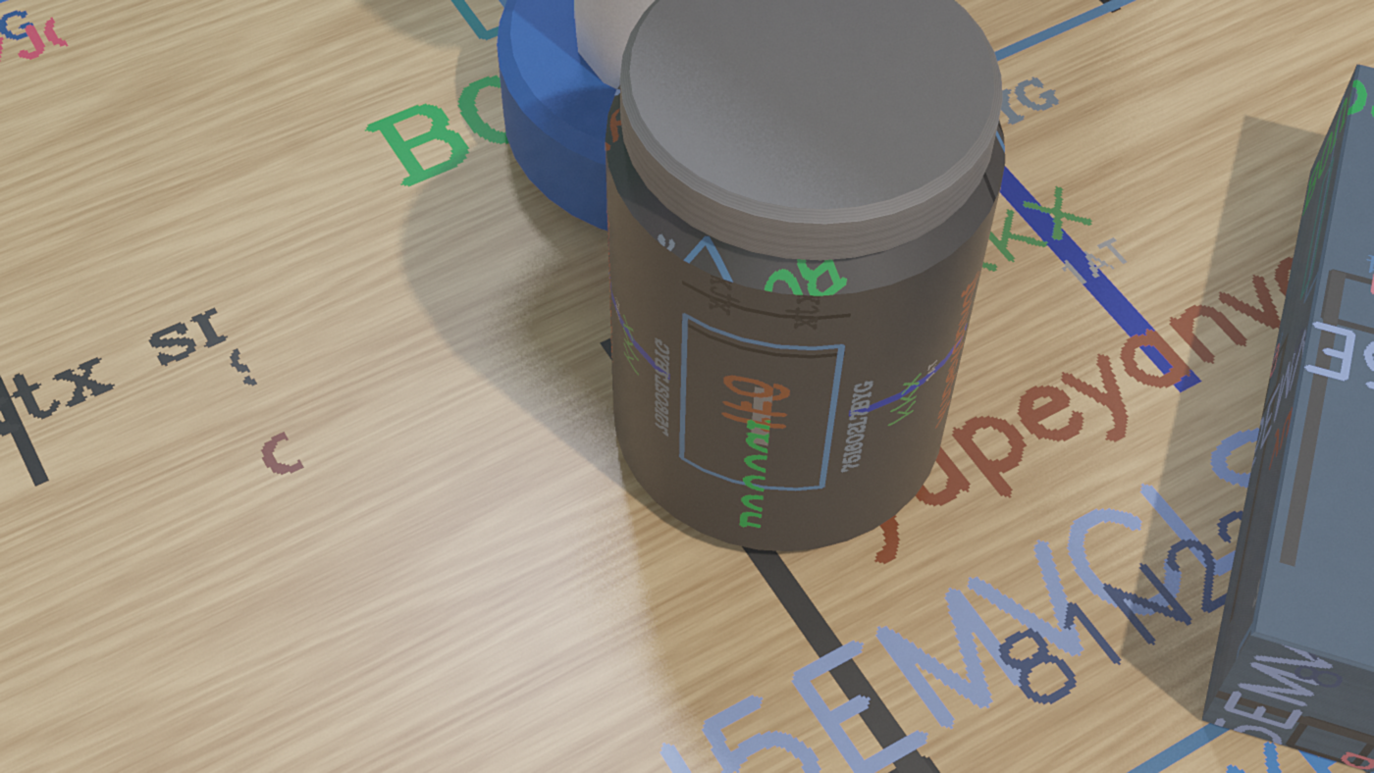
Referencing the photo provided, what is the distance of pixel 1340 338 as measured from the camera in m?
0.440

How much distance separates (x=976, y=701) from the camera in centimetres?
43.3

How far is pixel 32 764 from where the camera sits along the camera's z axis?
1.379 feet

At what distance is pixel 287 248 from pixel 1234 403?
0.258 metres

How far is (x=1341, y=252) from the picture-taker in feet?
1.495

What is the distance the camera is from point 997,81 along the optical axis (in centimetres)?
37.4

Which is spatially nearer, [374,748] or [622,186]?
[622,186]

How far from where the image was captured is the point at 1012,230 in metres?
0.516

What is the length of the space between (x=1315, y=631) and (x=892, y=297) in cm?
11.9

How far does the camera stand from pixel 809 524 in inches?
17.28

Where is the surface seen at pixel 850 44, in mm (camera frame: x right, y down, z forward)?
(33, -70, 378)

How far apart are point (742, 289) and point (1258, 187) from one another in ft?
0.731

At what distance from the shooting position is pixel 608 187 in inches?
15.36

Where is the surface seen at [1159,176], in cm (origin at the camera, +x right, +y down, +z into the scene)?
(13.5, -6.0, 52.9)

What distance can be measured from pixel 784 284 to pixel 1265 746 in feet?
0.546

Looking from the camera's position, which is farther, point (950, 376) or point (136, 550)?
point (136, 550)

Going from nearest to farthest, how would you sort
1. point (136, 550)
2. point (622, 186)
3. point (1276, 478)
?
point (622, 186)
point (1276, 478)
point (136, 550)

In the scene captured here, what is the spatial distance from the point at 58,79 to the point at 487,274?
149 millimetres

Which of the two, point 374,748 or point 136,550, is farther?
point 136,550

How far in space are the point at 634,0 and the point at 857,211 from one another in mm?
138

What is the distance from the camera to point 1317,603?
15.71 inches

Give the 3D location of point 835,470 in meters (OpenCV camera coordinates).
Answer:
(0.034, 0.019, 0.421)

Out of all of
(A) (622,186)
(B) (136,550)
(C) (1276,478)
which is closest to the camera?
(A) (622,186)
